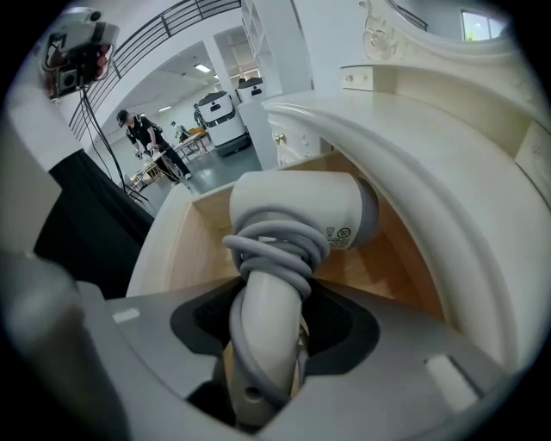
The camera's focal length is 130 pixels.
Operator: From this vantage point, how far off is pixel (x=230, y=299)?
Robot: 65 mm
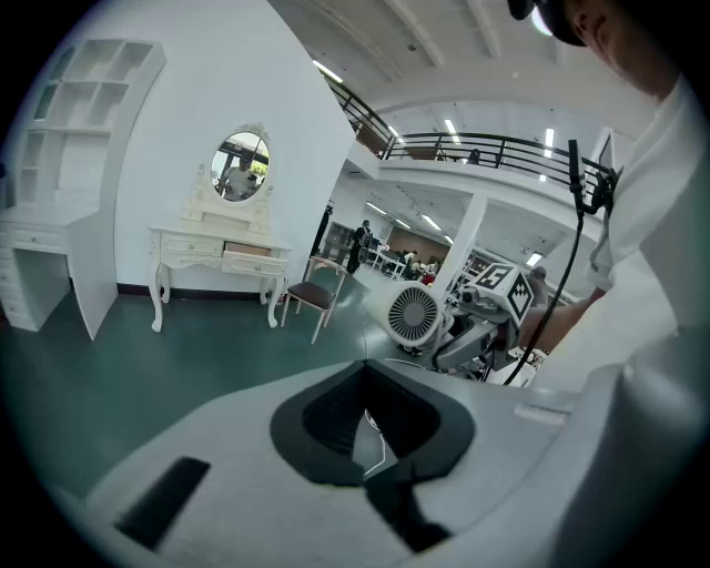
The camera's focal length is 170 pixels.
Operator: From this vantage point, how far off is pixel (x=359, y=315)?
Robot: 2422 mm
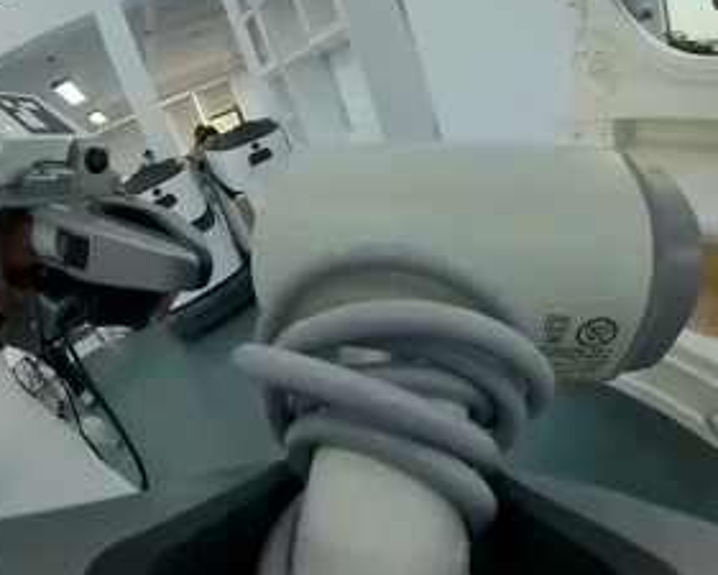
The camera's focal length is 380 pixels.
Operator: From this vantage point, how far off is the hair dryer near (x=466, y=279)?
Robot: 78 mm
